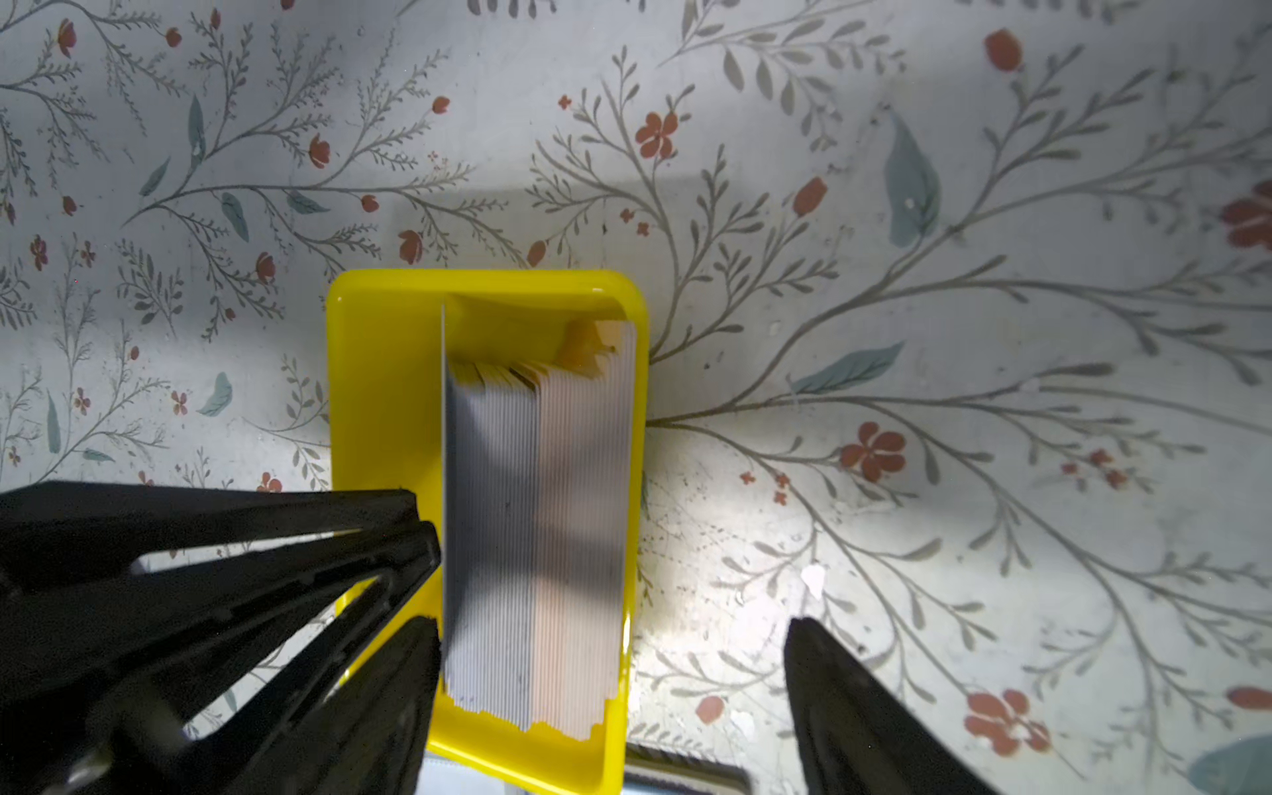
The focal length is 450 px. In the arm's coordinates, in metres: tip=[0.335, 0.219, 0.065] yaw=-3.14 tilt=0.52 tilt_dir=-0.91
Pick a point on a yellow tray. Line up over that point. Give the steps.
Yellow tray: at (395, 423)
Going straight down, the gripper lands at: (624, 615)
Error right in the picture ≈ -0.082 m
Error up in the picture ≈ 0.037 m
Picture right, in the arm's axes = (cos(yaw), sin(yaw)) = (cos(-3.14), sin(-3.14)) = (-1.000, -0.002)
Picture up, in the arm's axes = (-sin(yaw), cos(yaw)) = (0.002, -1.000)
Move = error right × picture right + error up × picture up = -0.082 × (-1.000, -0.002) + 0.037 × (0.002, -1.000) = (0.082, -0.037) m
Goal = tip + move = (0.335, 0.219) + (0.082, -0.037) = (0.417, 0.182) m
Length of the move = √(0.082² + (-0.037)²) = 0.090 m
Already lined up (within 0.02 m)? 0.090 ≥ 0.02, so no
